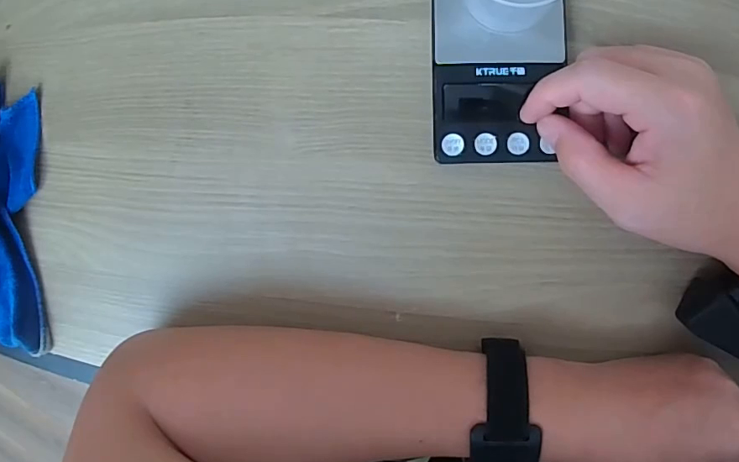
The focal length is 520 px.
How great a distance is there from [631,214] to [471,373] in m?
0.111

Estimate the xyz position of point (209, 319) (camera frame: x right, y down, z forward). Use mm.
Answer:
(-103, 54, 313)

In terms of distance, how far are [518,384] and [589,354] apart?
0.229 ft

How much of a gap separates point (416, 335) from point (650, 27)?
22.6 centimetres

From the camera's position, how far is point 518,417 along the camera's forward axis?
9.00 inches

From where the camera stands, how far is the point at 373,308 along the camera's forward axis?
297 millimetres

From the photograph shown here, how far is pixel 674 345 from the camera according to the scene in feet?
0.889

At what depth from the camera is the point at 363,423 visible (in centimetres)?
23.4

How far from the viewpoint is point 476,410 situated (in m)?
0.233

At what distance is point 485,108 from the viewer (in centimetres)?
25.7

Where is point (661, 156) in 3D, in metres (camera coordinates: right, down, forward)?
(0.126, -0.034, 0.198)

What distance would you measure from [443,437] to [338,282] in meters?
0.108

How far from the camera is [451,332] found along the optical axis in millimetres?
291

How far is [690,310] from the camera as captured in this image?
244mm

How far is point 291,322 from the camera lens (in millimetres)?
307

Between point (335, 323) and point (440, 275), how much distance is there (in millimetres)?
69

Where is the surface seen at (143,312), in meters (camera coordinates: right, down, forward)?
(-0.153, 0.052, 0.319)

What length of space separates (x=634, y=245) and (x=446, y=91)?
0.138 meters
